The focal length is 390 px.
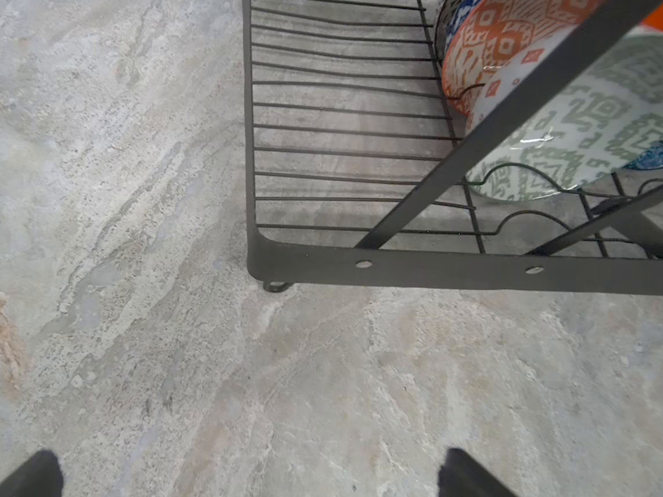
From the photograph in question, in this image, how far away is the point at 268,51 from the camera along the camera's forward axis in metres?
0.312

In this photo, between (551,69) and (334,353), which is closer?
(551,69)

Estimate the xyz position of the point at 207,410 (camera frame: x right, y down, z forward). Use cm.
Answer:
(-6.9, 8.4, 20.7)

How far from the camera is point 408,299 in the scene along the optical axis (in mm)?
271

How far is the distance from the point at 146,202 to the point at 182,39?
0.140 metres

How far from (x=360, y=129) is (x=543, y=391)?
8.02 inches

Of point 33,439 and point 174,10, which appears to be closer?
point 33,439

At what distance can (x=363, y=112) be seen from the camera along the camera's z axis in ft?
1.034

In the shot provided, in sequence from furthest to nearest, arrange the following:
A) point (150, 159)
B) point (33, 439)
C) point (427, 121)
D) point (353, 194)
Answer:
point (427, 121), point (353, 194), point (150, 159), point (33, 439)

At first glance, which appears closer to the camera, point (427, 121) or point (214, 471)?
point (214, 471)

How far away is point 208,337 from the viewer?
0.723ft

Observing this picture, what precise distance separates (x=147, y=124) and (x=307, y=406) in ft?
0.672

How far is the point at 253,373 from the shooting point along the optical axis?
0.222 m

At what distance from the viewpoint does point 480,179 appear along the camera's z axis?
311 millimetres

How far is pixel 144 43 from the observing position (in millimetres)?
279

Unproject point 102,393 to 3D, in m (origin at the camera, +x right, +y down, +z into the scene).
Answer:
(-0.123, 0.074, 0.191)

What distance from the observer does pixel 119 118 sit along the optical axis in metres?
0.250

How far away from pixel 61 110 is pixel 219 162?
116mm

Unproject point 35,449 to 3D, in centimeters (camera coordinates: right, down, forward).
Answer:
(-14.9, 9.6, 17.3)

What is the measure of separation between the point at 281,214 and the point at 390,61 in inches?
6.81

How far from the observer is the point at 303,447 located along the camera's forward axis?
0.713 ft

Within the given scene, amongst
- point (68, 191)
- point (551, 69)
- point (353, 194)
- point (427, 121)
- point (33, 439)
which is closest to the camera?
point (551, 69)

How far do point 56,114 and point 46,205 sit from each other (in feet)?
0.218
